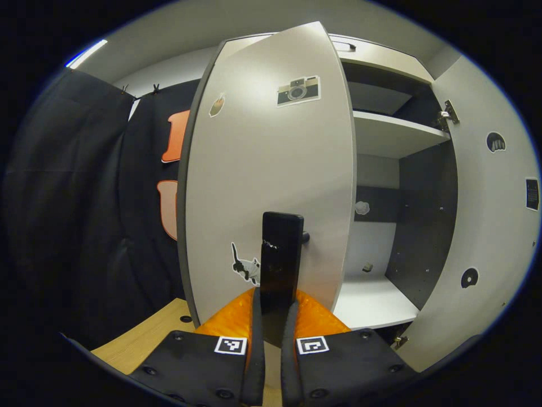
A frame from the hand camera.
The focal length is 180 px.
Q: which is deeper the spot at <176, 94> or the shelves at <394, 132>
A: The spot at <176, 94> lies farther out.
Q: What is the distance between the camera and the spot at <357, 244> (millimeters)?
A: It's about 498 mm away.
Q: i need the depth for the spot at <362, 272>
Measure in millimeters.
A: 492 mm.
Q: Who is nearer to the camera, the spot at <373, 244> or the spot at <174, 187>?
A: The spot at <373, 244>.
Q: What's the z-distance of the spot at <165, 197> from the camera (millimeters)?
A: Roughly 676 mm from the viewpoint.
